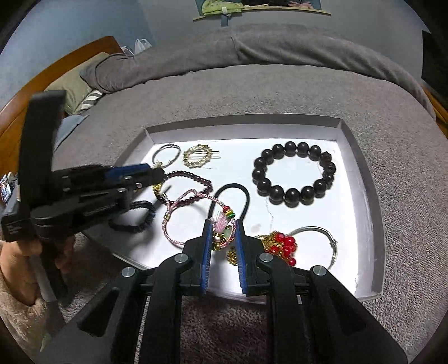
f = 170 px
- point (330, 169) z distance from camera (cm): 15
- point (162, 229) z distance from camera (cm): 17
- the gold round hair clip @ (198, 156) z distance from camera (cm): 23
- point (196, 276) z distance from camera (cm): 7
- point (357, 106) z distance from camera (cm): 23
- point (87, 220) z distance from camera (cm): 9
